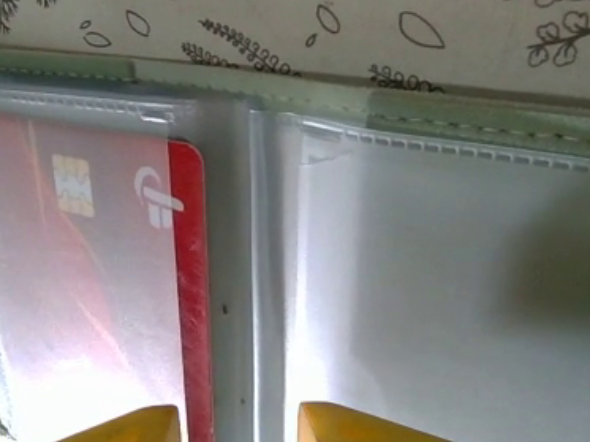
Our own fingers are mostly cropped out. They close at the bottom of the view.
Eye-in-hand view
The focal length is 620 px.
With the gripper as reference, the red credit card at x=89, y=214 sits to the left.
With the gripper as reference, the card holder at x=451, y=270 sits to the right.
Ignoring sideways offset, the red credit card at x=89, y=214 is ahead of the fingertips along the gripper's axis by 0.028 meters.
